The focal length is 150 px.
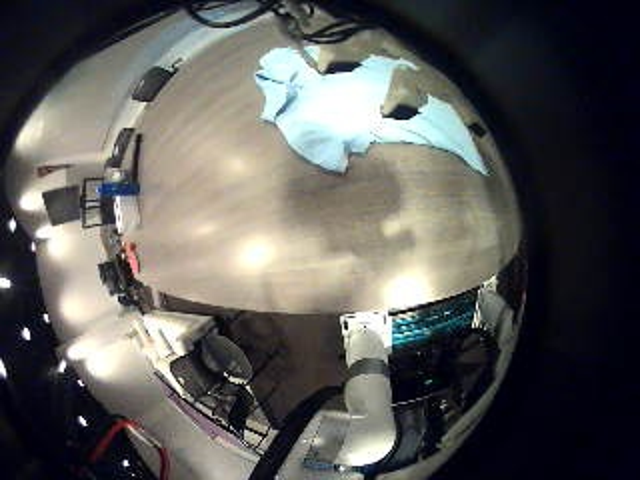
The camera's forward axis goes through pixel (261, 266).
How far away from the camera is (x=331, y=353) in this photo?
1153 mm

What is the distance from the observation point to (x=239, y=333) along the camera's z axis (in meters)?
1.67

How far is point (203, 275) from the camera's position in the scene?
1.498ft

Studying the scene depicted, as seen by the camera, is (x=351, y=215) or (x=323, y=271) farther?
(x=323, y=271)

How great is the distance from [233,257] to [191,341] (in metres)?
1.33

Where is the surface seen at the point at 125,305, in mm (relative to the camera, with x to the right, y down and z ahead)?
(-3933, 1131, 3311)

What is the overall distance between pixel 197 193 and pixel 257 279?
0.30 m

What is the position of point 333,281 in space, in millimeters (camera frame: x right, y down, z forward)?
(140, 29, 270)

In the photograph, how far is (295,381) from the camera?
1.44m

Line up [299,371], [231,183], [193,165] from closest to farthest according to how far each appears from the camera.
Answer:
[231,183] < [193,165] < [299,371]

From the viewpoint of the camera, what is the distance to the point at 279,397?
65.73 inches

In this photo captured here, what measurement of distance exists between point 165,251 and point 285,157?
560 mm

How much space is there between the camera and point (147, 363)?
2.68 metres

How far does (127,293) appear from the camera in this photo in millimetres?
3287

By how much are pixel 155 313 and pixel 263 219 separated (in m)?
2.71

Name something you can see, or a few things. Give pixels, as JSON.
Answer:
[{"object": "garment", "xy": [361, 105]}]

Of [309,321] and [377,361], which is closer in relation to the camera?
[377,361]

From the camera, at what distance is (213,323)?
5.324ft
